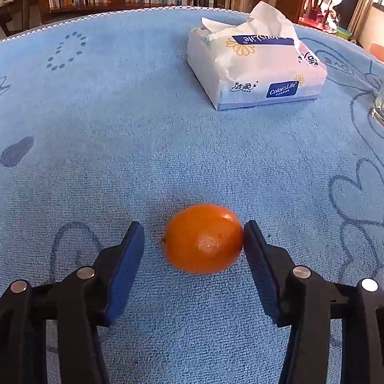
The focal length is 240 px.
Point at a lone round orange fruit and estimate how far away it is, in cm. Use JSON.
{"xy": [203, 238], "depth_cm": 10.6}
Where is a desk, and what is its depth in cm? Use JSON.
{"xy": [157, 126], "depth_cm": 18.6}
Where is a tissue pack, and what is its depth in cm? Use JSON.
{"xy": [258, 71], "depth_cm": 18.4}
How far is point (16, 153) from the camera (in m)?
0.16
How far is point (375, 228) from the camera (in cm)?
13.9
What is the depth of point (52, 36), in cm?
26.4
